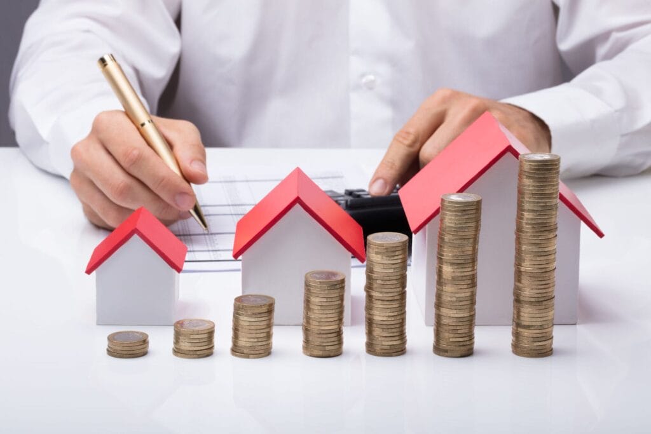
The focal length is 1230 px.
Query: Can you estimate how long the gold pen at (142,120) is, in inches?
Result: 5.6
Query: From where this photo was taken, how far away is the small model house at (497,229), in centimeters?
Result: 68.8
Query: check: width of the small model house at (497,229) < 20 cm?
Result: yes
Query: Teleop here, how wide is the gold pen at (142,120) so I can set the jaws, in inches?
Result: 0.5
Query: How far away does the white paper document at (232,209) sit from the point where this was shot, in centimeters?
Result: 89.3
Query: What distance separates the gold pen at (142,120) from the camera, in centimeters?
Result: 87.1
